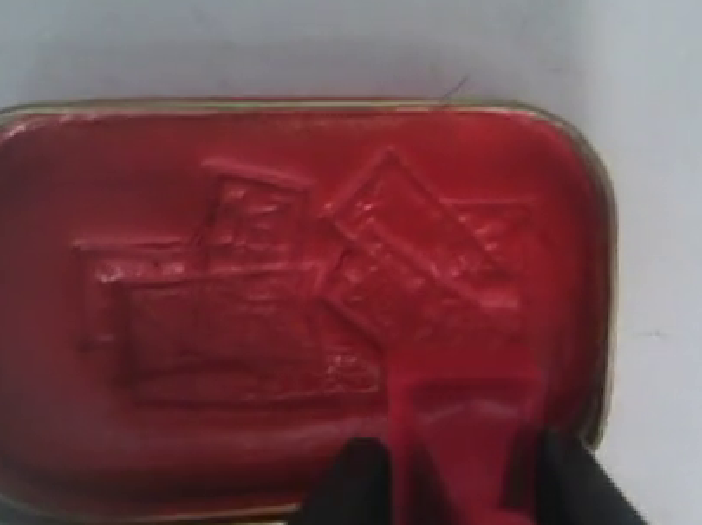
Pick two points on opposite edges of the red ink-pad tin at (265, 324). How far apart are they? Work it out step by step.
Physical span ~ 8.7 cm
Endpoints: (253, 101), (276, 515)
Span in pixels = sqrt((276 - 253)**2 + (515 - 101)**2) = 415 px
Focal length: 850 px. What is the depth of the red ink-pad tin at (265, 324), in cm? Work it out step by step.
Distance = focal length * physical span / span in pixels = 850 * 8.7 / 415 = 17.8 cm
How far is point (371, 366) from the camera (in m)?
0.19
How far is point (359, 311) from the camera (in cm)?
18.5
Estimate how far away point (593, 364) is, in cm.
18.5
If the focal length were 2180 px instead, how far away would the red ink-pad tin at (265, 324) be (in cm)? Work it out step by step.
Distance = focal length * physical span / span in pixels = 2180 * 8.7 / 415 = 45.7 cm
